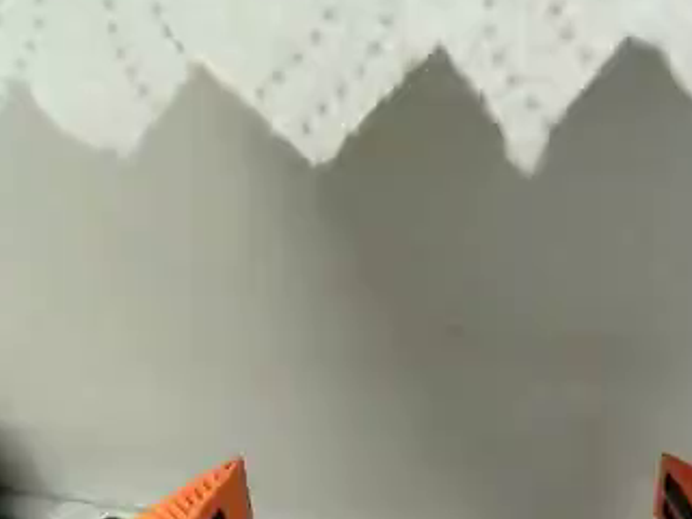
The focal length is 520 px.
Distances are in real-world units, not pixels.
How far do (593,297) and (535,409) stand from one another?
0.080 metres

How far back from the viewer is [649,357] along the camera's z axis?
0.242 meters

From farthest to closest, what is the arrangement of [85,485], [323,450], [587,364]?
[85,485], [323,450], [587,364]

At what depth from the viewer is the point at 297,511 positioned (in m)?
0.396

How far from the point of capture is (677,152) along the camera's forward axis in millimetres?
207

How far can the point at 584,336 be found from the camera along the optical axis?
0.252 metres

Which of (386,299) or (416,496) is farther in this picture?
(416,496)

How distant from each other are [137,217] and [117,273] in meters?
0.046

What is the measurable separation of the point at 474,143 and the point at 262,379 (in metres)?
0.203

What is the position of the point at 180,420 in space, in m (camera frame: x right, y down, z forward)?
(-0.120, 0.120, 0.394)

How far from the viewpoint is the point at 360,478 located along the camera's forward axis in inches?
13.98

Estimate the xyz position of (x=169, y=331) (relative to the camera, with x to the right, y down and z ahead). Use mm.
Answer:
(-111, 50, 358)

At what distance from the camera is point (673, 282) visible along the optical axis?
0.740 feet

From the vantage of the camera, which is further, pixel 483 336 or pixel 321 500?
pixel 321 500

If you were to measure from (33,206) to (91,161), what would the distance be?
6.0 cm

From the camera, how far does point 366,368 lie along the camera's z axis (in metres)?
0.313

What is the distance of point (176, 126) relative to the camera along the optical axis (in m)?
0.294

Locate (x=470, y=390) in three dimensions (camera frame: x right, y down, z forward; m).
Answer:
(0.072, 0.077, 0.291)

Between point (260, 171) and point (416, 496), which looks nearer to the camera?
point (260, 171)

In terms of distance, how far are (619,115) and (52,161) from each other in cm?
29.8

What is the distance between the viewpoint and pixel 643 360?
9.62 inches

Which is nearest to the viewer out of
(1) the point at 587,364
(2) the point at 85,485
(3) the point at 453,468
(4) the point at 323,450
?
(1) the point at 587,364
